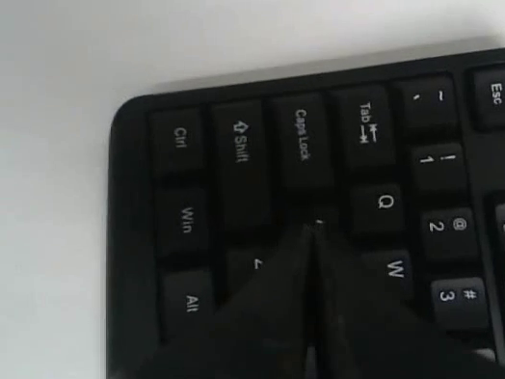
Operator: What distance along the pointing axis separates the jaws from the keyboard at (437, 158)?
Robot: 2.6 centimeters.
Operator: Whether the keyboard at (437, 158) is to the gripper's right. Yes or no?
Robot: Yes.
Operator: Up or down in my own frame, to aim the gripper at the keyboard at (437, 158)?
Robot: Up.
